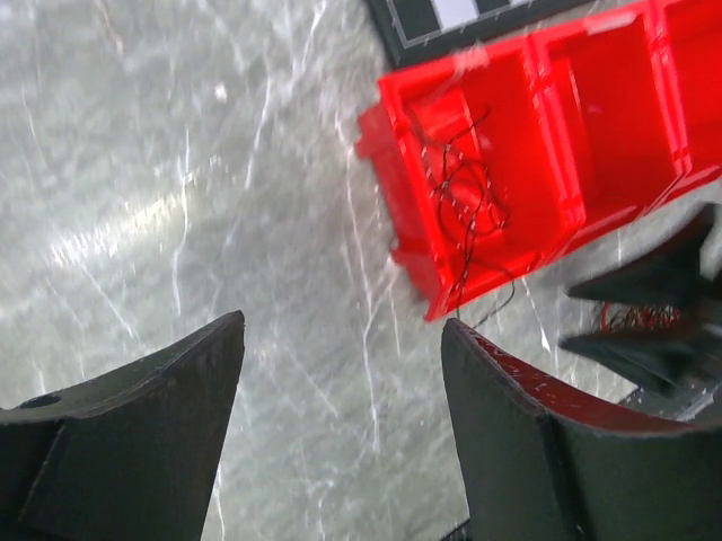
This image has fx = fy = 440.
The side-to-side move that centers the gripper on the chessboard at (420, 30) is 2 inches right.
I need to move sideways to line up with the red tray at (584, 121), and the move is 9 inches right.
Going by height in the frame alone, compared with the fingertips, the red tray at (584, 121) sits higher.
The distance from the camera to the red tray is 16 inches.
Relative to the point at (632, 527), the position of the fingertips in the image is higher.
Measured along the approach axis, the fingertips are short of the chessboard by 11 inches.
